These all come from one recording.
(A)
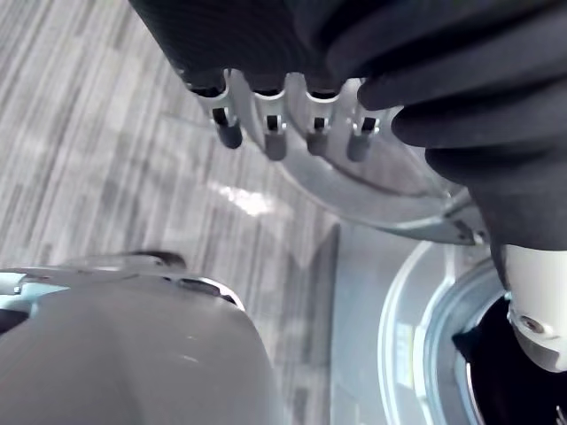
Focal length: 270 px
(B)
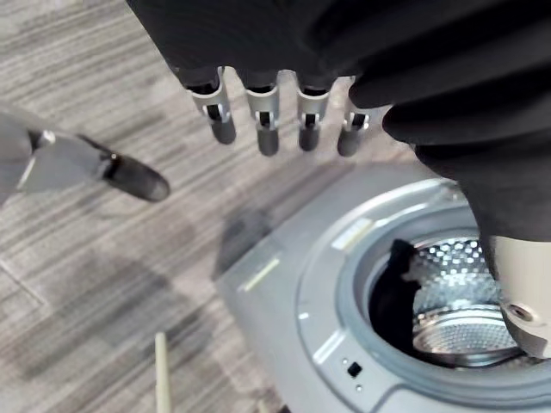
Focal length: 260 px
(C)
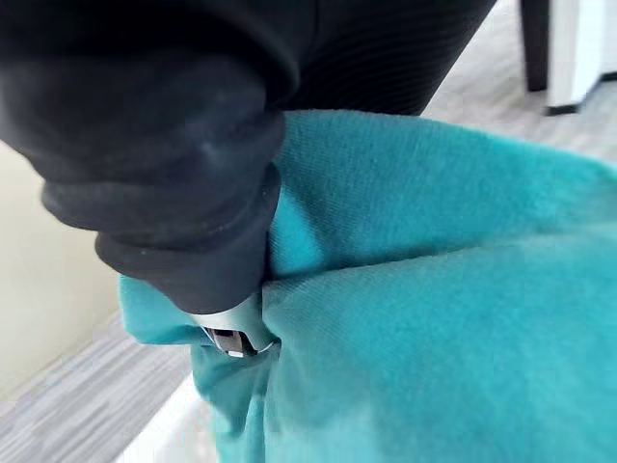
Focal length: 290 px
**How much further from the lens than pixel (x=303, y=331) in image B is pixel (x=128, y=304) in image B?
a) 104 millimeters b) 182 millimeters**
b

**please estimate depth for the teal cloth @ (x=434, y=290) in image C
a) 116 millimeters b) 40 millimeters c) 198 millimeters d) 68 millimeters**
d

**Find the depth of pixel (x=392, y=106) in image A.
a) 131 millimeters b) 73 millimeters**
b

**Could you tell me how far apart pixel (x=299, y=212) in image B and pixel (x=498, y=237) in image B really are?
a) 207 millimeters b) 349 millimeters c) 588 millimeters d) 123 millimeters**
c

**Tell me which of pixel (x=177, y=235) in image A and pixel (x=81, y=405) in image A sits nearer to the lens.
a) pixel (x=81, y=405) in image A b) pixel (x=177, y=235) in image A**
a

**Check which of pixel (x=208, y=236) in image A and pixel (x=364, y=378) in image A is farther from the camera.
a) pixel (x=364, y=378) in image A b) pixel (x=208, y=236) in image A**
b

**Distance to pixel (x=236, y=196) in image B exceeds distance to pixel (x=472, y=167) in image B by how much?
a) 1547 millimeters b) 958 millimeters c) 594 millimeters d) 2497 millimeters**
c

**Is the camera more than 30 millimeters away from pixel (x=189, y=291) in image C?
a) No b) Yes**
b

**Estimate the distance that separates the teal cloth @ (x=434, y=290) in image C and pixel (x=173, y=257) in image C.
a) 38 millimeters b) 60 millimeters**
b

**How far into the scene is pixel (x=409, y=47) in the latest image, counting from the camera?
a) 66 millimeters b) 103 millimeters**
a

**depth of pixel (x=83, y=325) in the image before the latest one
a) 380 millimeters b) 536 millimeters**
b

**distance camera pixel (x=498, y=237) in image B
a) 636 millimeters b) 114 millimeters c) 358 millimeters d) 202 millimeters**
b

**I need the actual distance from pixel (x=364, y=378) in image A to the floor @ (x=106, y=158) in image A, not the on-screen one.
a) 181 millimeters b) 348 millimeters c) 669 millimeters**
c

